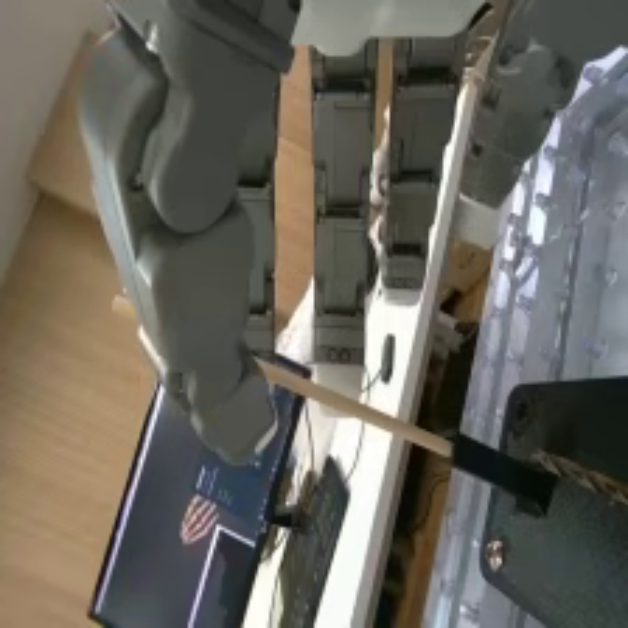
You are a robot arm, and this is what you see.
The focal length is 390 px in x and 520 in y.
The depth of the spot at pixel (178,550) is 0.84 metres.
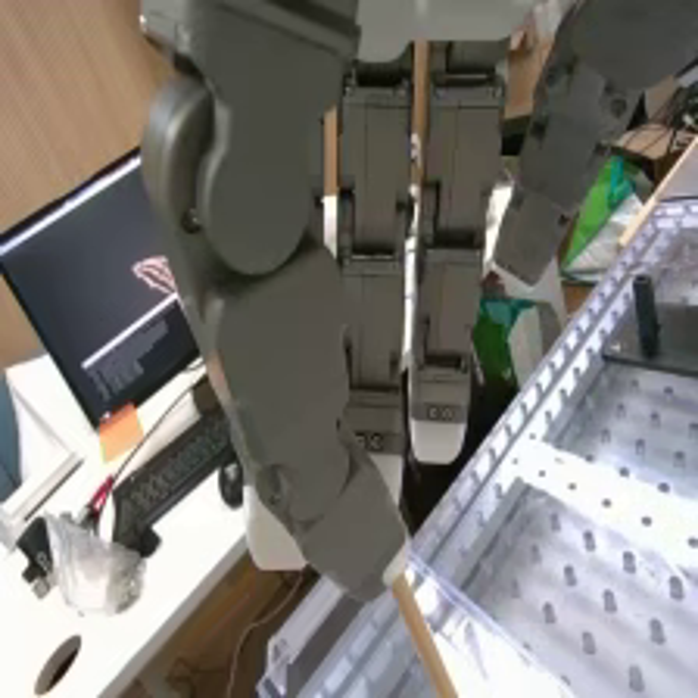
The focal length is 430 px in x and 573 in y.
The depth of the container located at (484,643) is 0.23 metres.
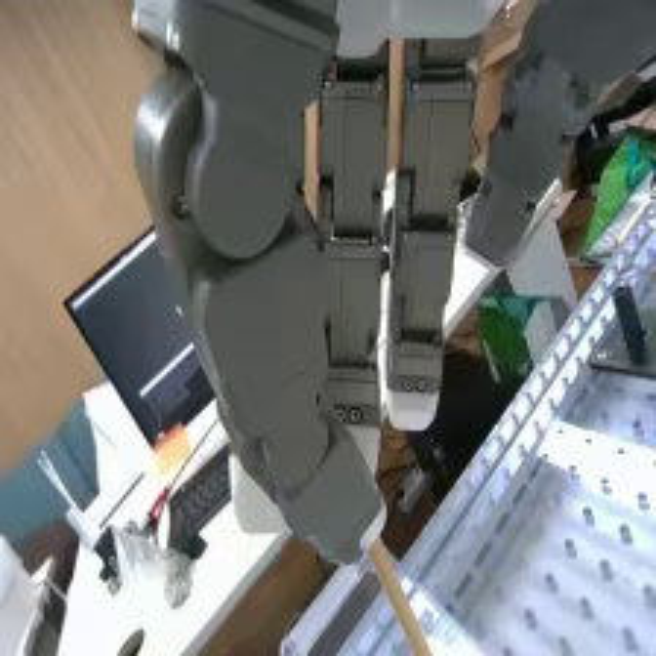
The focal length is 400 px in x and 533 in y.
The depth of the spot at pixel (121,566) is 0.57 metres.
